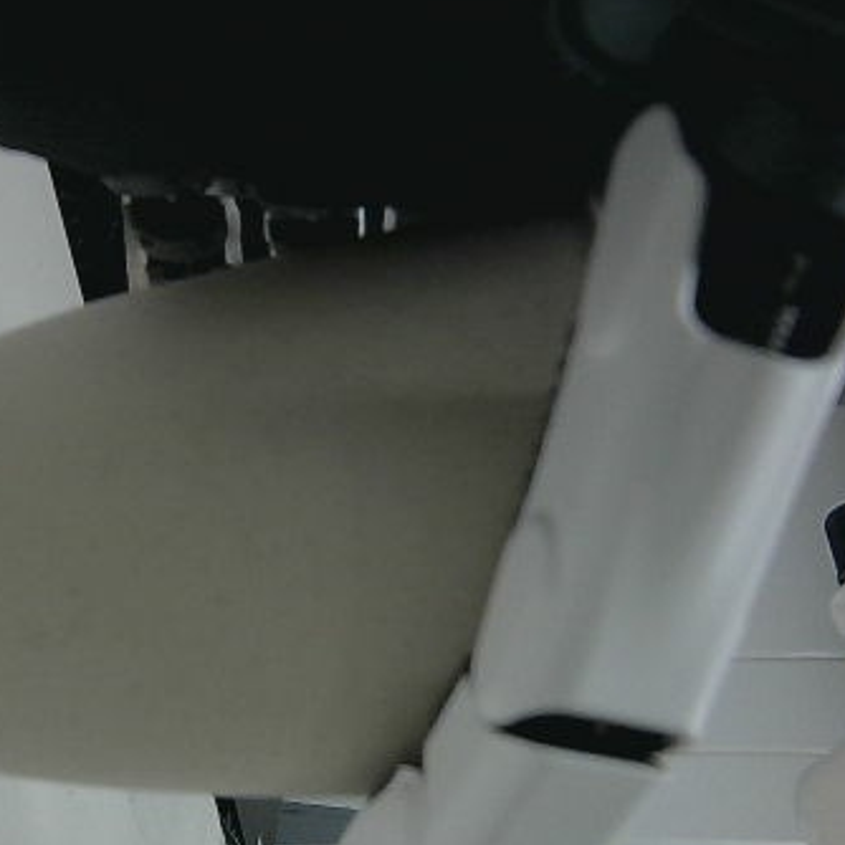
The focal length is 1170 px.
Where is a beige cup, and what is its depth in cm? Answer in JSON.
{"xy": [206, 535], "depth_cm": 11.3}
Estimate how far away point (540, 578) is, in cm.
8.8
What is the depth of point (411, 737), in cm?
11.3
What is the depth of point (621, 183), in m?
0.080
